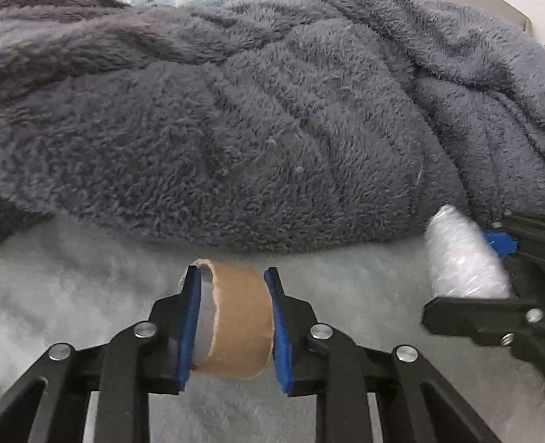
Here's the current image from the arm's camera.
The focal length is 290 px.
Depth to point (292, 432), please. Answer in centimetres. 10.1
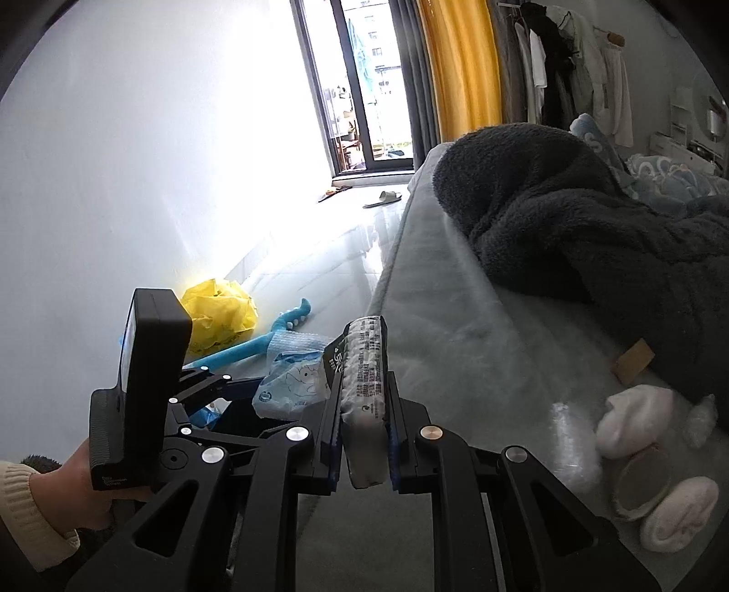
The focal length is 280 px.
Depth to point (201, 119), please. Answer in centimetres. 86.5
